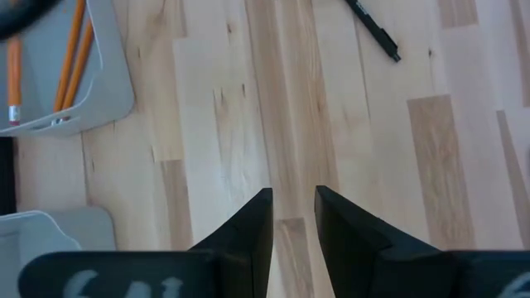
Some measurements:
Which side of the black pen @ (379,34) needs a block so the thin orange wooden pencil @ (74,21) can't slide sideways into it, left or right, from the camera's view?
Answer: left
Claim one: the thin orange wooden pencil @ (74,21) sits left of the black pen @ (379,34). Claim two: the thin orange wooden pencil @ (74,21) sits right of the black pen @ (379,34). Which claim is true, the second claim or the first claim?
Answer: the first claim
